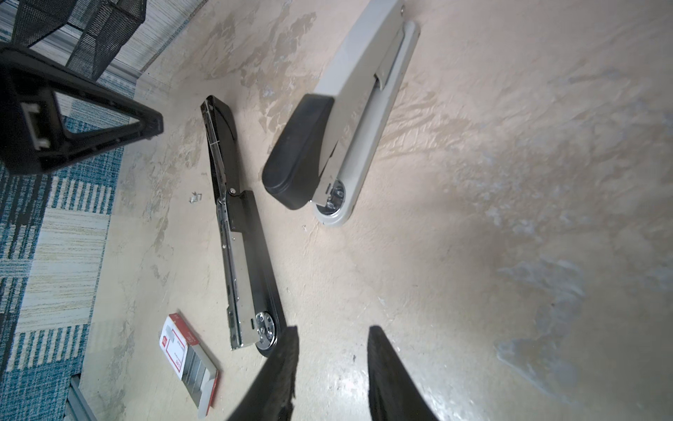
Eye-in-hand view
Side of the black handle at (299, 152) with respect to the end effector: left or right?
Easy: left.

How big a vertical shift, in the tool frame, aims the gripper at the black handle at (299, 152)?
Offset is 2.1 in up.

How deep is the black handle at (299, 152) relative to the fingertips, in the gripper's pointing direction?
About 2.8 in.

